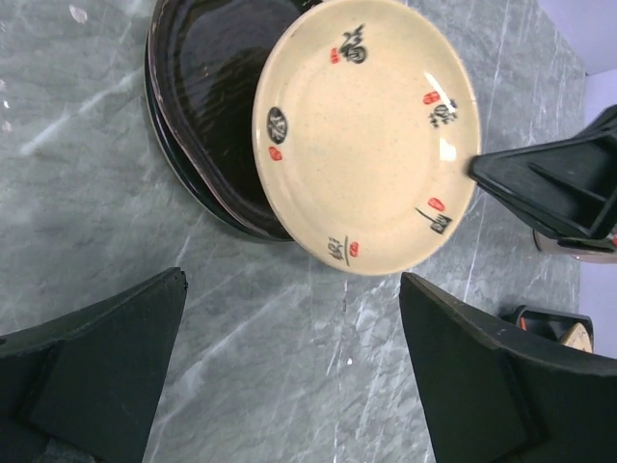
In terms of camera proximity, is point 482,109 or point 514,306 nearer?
point 482,109

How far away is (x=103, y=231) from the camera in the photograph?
17.1 cm

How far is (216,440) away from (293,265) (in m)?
0.108

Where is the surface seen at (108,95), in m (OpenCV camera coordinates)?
(-0.091, -0.063, 0.172)

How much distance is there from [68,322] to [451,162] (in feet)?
0.739

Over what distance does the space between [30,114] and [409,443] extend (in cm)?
35.2

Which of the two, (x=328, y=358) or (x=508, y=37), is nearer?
(x=328, y=358)

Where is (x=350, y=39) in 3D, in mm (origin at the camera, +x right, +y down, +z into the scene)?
(24, -109, 210)

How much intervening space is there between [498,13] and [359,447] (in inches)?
19.18

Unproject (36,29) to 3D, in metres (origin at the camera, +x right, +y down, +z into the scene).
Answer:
(-0.112, -0.085, 0.154)

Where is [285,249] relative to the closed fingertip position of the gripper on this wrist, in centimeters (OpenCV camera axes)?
(-0.8, -0.8, 8.9)

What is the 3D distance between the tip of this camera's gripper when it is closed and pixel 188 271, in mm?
74

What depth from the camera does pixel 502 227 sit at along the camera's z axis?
446mm

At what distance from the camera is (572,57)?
0.625 meters

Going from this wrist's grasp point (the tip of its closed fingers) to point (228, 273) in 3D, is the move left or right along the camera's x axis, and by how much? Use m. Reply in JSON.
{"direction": "left", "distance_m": 0.039}

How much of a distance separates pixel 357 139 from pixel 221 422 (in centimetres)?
18.0

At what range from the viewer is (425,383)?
115 millimetres

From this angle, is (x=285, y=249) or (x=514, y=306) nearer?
(x=285, y=249)

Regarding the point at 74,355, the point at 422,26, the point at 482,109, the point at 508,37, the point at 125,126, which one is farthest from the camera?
the point at 508,37

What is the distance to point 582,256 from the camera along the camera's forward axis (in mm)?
516

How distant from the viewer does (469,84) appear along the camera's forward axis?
23.3 centimetres

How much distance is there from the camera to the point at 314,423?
0.254 metres

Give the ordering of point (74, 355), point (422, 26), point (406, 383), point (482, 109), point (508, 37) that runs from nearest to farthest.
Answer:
point (74, 355)
point (422, 26)
point (406, 383)
point (482, 109)
point (508, 37)

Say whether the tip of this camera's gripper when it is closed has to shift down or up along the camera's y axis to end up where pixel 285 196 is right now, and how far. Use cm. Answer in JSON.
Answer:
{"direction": "up", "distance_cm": 3.7}

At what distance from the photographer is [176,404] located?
0.193 m

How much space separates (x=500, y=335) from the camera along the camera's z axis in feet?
0.275

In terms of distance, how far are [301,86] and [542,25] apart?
52.1 centimetres
